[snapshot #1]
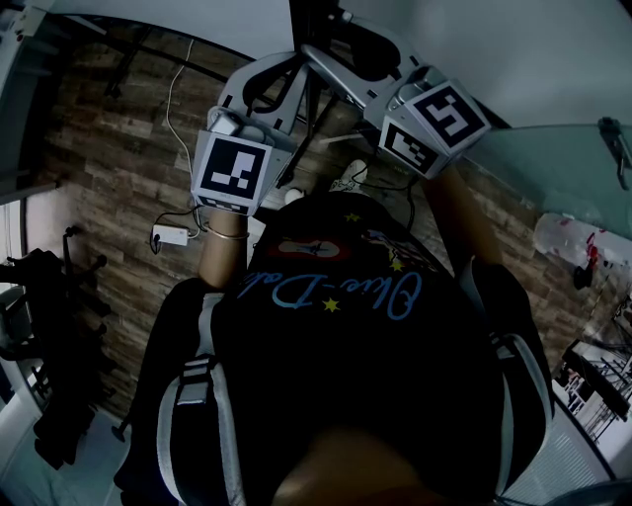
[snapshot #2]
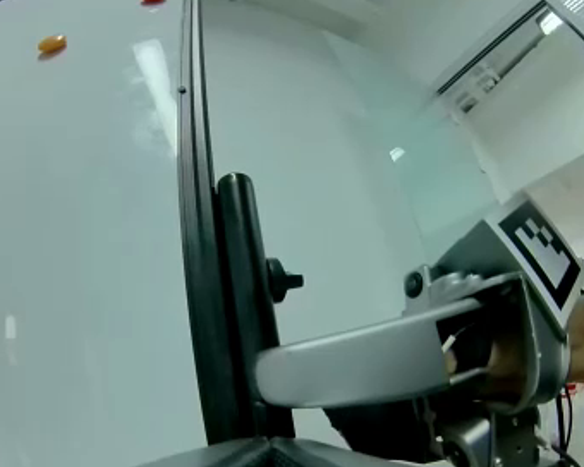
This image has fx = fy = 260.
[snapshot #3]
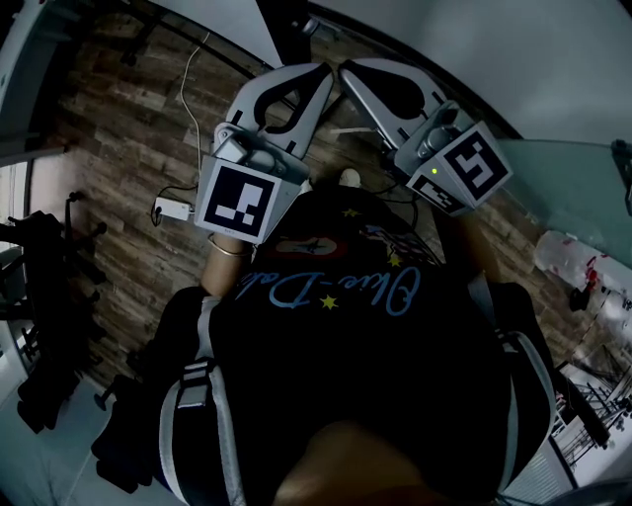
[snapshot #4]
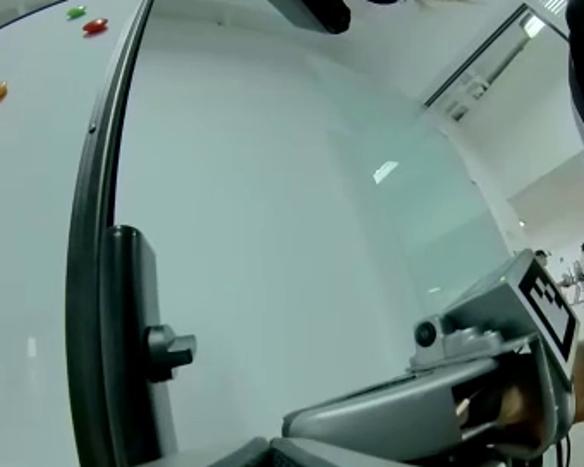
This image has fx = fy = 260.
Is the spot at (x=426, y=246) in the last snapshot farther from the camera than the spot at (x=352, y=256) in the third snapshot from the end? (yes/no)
yes

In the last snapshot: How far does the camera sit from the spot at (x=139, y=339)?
about 84 mm

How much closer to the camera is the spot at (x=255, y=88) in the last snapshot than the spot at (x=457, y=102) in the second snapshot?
1104 mm

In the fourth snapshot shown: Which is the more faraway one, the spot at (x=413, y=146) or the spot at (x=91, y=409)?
the spot at (x=413, y=146)

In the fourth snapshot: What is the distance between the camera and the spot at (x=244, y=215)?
about 893 mm

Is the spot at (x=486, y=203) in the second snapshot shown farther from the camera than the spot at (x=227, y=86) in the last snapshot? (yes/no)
no

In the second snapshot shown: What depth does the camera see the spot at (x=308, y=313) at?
about 742 mm

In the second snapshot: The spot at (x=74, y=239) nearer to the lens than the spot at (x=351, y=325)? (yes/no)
yes

